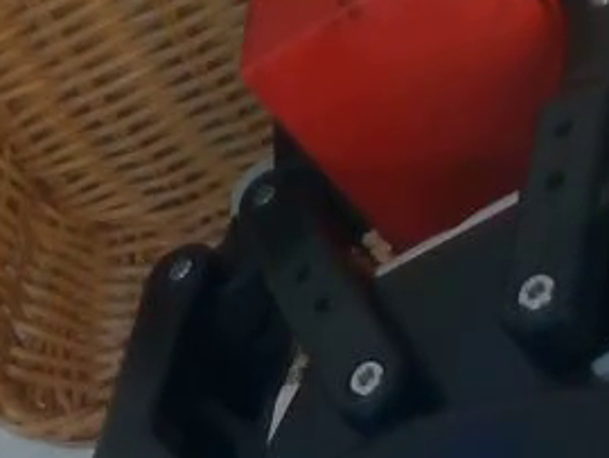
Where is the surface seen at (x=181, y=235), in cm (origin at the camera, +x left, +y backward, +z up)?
(3.5, -38.6, -0.2)

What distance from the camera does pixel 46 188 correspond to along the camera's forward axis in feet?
1.236

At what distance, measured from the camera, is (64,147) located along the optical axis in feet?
1.204

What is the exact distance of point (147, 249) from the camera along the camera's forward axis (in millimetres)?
386

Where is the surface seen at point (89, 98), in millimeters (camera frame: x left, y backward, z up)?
(56, -357, 34)

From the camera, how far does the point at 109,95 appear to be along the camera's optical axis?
1.178 ft

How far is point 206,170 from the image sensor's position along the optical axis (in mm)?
372

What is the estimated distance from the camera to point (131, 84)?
14.05 inches

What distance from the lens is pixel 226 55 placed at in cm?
35.3

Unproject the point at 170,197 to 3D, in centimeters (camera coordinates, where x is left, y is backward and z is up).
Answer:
(3.7, -37.7, 0.9)

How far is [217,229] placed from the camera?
1.256 feet

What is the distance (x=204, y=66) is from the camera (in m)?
0.354
